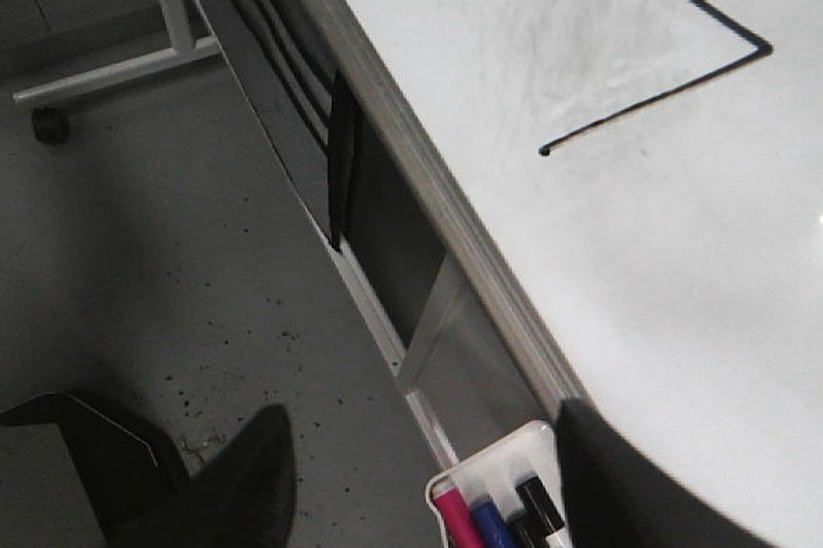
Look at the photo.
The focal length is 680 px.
Query: which direction should the robot hand go, and how much, to face the marker near (486, 515) straight on
Measure in millimetres.
Result: right: 34 and down: 198
Query: Forward gap along the gripper's pointing direction between gripper tips and the marker near (486, 515) in millimetres? Leave out the unit.
Result: 215
